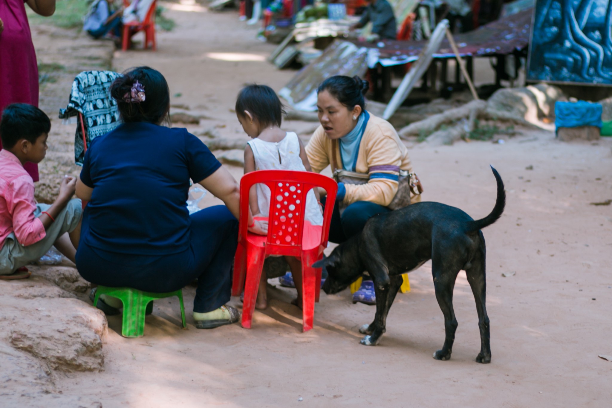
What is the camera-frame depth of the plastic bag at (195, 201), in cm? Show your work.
Opposite edges: (198, 187), (190, 214)
True size across the view ~ 19.7 cm
Size in the image = sqrt((198 - 190)**2 + (214 - 187)**2) = 28 px
Focal length ~ 1170 px
Distance from the camera = focal length * true size / size in the image = 1170 * 19.7 / 28 = 823.2 cm
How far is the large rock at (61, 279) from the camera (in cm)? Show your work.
Opposite edges: (30, 265), (87, 292)
True size across the view ~ 37.2 cm
Size in the image = sqrt((87 - 30)**2 + (292 - 265)**2) = 63 px
Distance from the camera = focal length * true size / size in the image = 1170 * 37.2 / 63 = 690.9 cm
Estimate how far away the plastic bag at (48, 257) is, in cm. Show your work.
Opposite edges: (38, 260), (62, 260)
True size across the view ~ 15.4 cm
Size in the image = 62 - 38 = 24 px
Distance from the camera = focal length * true size / size in the image = 1170 * 15.4 / 24 = 750.8 cm
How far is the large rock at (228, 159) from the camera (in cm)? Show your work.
Opposite edges: (216, 156), (244, 161)
True size across the view ~ 33.1 cm
Size in the image = sqrt((244 - 216)**2 + (161 - 156)**2) = 28 px
Distance from the camera = focal length * true size / size in the image = 1170 * 33.1 / 28 = 1383.1 cm
